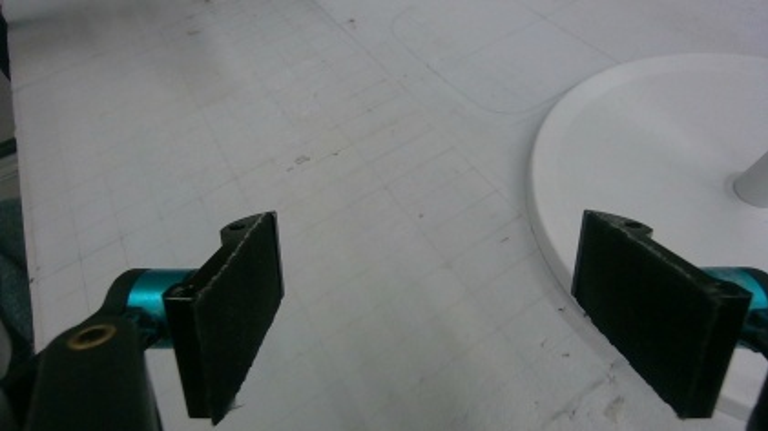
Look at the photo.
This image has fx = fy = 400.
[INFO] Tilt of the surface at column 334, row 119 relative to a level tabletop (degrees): 0
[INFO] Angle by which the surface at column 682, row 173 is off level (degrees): 1
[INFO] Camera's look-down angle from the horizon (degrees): 56
